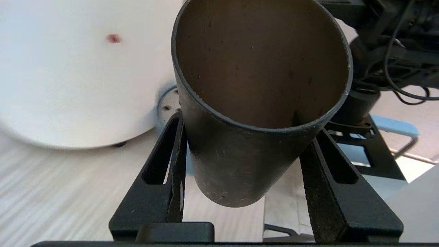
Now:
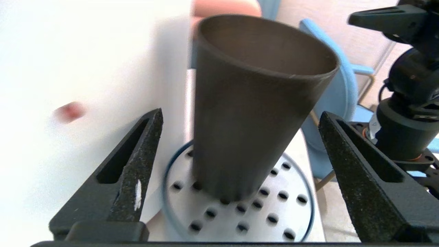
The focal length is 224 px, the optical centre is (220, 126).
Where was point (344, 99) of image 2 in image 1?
hidden
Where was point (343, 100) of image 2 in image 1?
hidden
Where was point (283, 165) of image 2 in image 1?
hidden
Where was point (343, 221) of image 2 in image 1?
hidden
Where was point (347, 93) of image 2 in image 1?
hidden
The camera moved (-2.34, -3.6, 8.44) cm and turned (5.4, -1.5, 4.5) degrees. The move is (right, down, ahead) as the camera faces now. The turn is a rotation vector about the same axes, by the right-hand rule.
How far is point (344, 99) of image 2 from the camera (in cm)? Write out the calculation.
Same point in image 1: hidden, so can't triangulate
Depth ≈ 57.5 cm
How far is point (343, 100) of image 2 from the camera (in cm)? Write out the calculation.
Same point in image 1: hidden, so can't triangulate
Depth ≈ 57.5 cm
